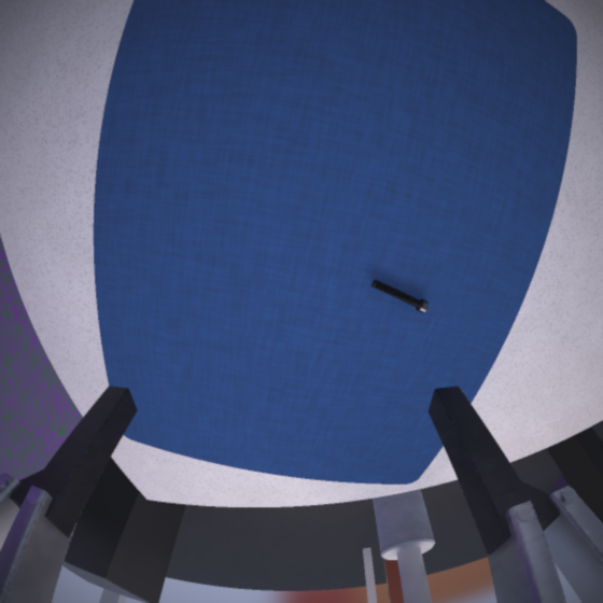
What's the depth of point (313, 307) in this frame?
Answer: 20.9 centimetres
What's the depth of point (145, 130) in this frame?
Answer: 16.1 centimetres
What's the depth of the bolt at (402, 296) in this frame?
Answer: 19.7 centimetres
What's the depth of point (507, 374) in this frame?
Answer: 23.4 centimetres
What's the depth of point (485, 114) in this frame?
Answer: 15.1 centimetres
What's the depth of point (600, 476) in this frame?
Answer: 96.3 centimetres
